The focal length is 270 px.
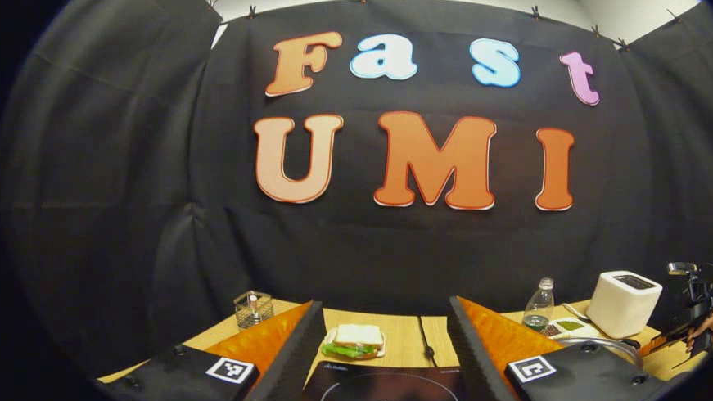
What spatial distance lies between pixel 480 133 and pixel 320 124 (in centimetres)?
45.8

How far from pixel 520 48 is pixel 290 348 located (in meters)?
0.985

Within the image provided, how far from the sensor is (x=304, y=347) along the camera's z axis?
0.359 feet

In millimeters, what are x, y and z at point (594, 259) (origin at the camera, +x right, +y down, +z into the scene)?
(823, 262, 608)

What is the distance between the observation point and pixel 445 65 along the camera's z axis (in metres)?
0.656

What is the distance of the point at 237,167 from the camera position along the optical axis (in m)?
0.822

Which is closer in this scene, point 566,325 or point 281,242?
point 566,325

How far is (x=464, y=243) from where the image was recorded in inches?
27.36

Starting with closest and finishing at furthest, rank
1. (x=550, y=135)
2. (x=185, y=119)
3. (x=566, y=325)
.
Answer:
(x=566, y=325) → (x=550, y=135) → (x=185, y=119)

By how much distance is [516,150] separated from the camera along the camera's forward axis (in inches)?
24.53

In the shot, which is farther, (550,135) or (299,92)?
(299,92)

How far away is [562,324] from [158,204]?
1.238 meters

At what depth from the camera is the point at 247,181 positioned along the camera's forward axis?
0.812 m

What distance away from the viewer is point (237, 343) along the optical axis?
95 millimetres

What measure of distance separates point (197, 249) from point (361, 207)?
0.601 meters

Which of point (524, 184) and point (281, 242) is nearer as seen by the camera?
point (524, 184)

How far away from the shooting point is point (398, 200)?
0.715 metres

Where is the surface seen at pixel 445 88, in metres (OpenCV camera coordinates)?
(0.253, -0.365, 0.659)

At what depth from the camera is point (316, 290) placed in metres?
0.818

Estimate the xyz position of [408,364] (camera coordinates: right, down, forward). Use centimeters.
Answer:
(9.9, 40.4, 45.0)

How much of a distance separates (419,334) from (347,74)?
869 mm

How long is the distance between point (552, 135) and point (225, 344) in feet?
2.784

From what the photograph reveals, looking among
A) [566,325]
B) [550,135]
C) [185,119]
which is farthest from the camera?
[185,119]
